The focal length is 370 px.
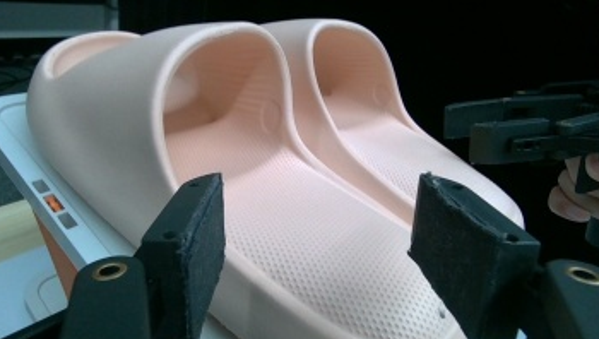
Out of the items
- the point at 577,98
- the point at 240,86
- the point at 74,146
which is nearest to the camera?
the point at 74,146

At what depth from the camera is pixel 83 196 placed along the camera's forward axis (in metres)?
0.159

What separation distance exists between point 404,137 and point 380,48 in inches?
2.39

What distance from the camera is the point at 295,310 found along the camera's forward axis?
11.5 cm

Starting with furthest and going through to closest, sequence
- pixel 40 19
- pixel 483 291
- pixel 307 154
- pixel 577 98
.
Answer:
pixel 40 19, pixel 577 98, pixel 307 154, pixel 483 291

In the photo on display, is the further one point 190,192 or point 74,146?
point 74,146

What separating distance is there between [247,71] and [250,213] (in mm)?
88

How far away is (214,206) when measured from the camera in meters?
0.088

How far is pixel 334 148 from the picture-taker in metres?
0.209

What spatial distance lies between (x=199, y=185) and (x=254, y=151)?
10.2 cm

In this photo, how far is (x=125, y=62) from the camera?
148 millimetres

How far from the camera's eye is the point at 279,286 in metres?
0.120

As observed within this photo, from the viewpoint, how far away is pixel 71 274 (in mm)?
165

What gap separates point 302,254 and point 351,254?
0.061ft

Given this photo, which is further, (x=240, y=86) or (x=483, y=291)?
(x=240, y=86)

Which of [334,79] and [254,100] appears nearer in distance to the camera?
[254,100]

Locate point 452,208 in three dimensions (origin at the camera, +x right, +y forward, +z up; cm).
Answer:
(3.3, 8.2, -0.8)

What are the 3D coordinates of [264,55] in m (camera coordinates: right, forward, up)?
(-0.017, 0.184, 0.056)

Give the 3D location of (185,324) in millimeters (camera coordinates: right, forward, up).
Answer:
(-22, 70, -30)

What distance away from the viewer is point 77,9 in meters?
1.746

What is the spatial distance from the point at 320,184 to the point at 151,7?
7.371 ft

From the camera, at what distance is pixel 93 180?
150 millimetres

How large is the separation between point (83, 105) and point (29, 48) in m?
2.299
